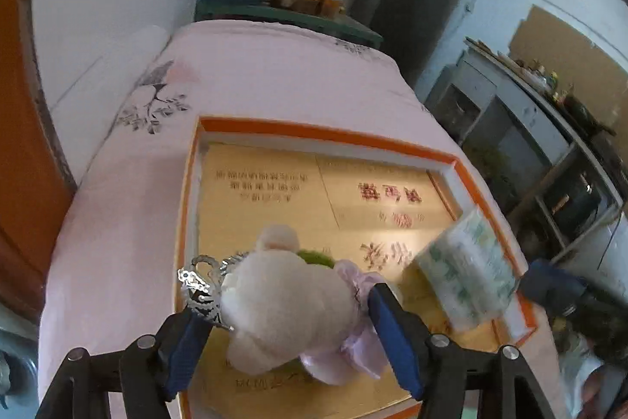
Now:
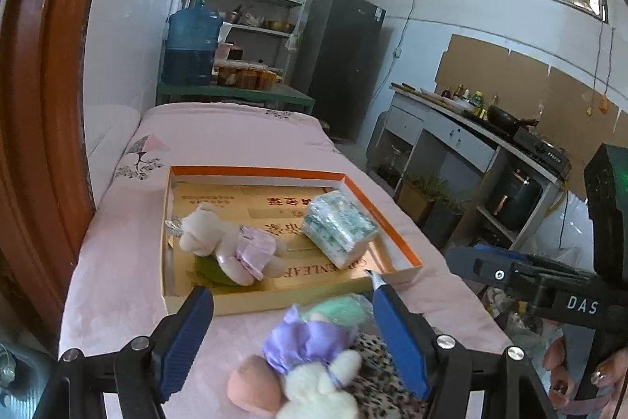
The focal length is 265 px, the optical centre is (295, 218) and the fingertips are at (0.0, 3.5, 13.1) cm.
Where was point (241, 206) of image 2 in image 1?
[320, 200]
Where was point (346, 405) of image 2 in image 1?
out of view
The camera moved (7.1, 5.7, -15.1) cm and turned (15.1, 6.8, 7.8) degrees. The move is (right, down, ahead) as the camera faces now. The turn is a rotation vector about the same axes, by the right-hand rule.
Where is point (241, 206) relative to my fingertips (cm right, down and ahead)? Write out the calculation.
Same point in image 1: (320, 200)
Lens distortion: small
Corrected for the turn = (320, 200) rotated by (-15.1, -6.8, -7.8) degrees = (291, 269)
Parallax in y = 269 − 206 = 63 px
Pixels from centre = 269 − 218 = 51 px
Depth = (focal length × move down − pixels from centre × move ahead) ÷ parallax = (265 × 5.7 − 51 × (-15.1)) ÷ 63 = (1510.5 − (-770.1)) ÷ 63 = 2280.6 ÷ 63 = 36.2 cm
Right of the camera = (x − centre x) × depth ÷ focal length = (241 − 295) × 36.2 ÷ 265 = -7.4 cm
Down from the camera = (y − centre y) × depth ÷ focal length = (206 − 218) × 36.2 ÷ 265 = -1.6 cm
From the fingertips = (right, down, depth) − fingertips = (-7.4, -1.6, 36.2) − (0.0, 3.5, 13.1) = (-7.4, -5.1, 23.1) cm
Would the fingertips close on that exact spot? no
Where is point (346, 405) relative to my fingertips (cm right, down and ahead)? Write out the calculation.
Same point in image 1: out of view, so can't triangulate
Depth ≈ 12.8 cm
Right of the camera ≈ 3.1 cm
Down from the camera ≈ 11.2 cm
From the fingertips = (right, down, depth) − fingertips = (3.1, 11.2, 12.8) − (0.0, 3.5, 13.1) = (3.1, 7.7, -0.3) cm
Would the fingertips close on that exact spot? no
